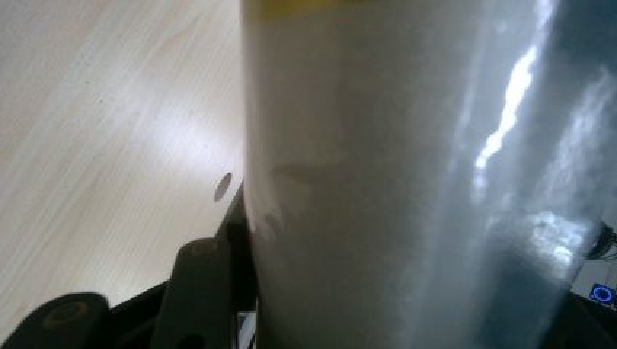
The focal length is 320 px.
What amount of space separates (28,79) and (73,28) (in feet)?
0.102

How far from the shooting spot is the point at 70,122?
17.1cm

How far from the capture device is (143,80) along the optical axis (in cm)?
20.9

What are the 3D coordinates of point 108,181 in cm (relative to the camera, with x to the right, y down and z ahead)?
(-14.0, 0.4, 22.0)

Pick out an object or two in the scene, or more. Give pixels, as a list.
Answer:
- bag [408,182]

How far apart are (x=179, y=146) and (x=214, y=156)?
9.4cm

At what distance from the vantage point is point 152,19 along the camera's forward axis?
19.3 cm

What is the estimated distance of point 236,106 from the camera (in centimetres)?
38.5

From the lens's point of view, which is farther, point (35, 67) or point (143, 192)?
point (143, 192)

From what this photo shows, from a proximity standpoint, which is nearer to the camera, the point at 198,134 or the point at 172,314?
the point at 172,314

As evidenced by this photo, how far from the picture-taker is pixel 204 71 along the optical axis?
0.916ft

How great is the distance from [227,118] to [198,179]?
3.17 inches

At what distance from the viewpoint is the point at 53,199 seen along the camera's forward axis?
0.183 m

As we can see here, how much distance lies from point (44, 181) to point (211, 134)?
0.189m

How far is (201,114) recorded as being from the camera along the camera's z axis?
308 millimetres

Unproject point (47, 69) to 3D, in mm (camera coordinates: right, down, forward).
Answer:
(-121, -50, 146)

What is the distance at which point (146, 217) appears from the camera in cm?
29.5

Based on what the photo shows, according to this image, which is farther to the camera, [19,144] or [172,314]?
[19,144]
